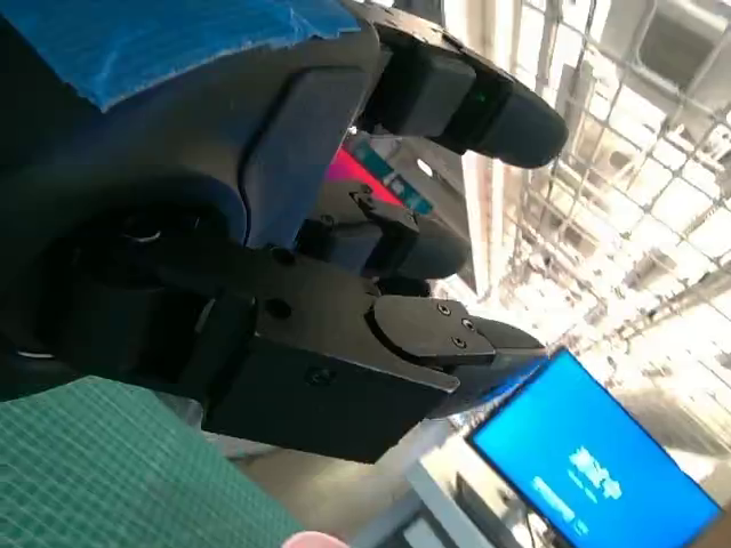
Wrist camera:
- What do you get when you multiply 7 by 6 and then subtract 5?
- The result is 37.
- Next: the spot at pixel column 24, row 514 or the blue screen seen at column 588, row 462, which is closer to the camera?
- The spot at pixel column 24, row 514.
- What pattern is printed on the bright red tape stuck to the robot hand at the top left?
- The tape at the top left is blue rather than red, and it has no printed pattern.
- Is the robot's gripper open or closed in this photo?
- The gripper looks open, with its dark fingers extended and spread apart.
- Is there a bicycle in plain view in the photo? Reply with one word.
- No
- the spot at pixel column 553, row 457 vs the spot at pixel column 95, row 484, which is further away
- The spot at pixel column 553, row 457.
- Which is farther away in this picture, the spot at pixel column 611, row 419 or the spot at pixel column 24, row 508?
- The spot at pixel column 611, row 419.
